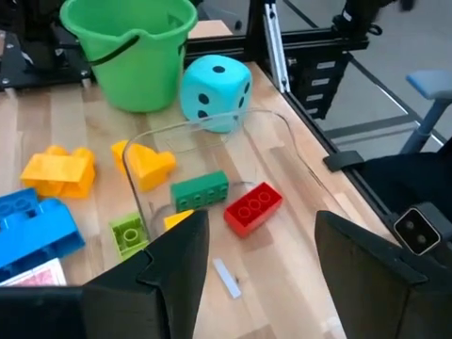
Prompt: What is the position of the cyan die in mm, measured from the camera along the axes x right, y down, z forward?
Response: (-29, -108, 395)

